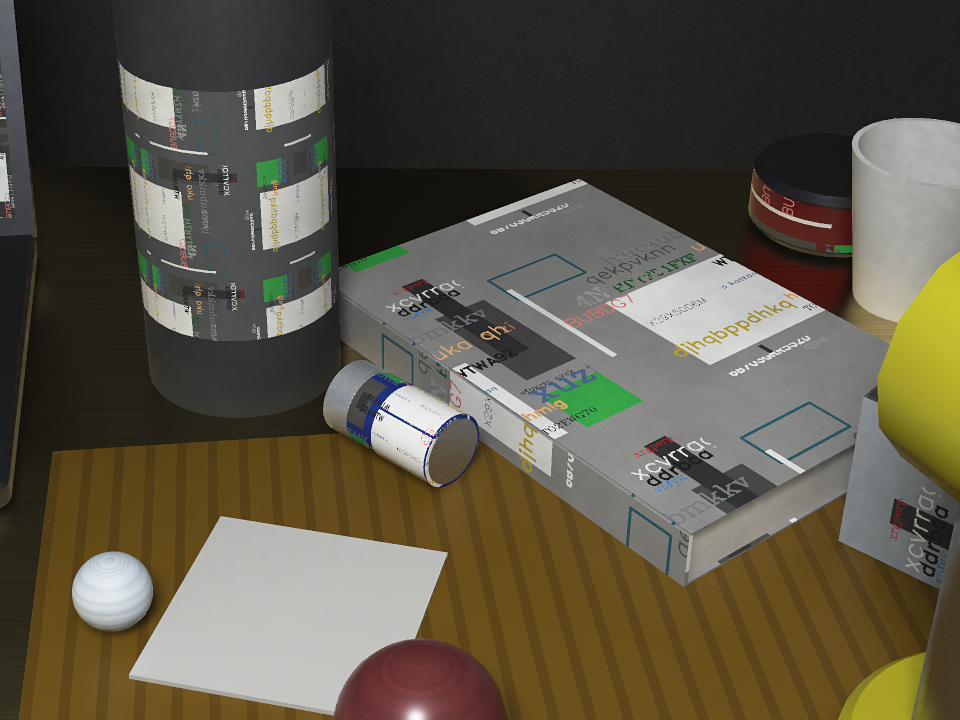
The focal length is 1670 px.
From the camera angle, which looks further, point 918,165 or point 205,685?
point 918,165

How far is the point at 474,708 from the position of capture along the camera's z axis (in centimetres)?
52.2

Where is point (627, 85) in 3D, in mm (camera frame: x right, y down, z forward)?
(97, -180, 1094)

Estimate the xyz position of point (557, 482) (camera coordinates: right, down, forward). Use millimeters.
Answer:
(32, 51, 691)

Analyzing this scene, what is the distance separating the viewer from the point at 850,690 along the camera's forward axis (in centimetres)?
60.1

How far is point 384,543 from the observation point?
26.07 inches

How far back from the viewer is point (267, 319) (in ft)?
2.341

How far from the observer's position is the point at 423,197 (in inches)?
36.20

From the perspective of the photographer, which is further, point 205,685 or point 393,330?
point 393,330

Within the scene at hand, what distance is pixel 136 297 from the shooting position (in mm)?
823

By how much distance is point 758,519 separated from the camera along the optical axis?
2.183ft

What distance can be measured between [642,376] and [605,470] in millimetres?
72

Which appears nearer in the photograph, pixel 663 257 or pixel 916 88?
pixel 663 257

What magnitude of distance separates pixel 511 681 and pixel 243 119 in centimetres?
24.3

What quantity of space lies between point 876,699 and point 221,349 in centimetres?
31.7

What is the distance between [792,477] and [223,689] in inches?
9.37

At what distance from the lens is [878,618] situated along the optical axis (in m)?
0.634
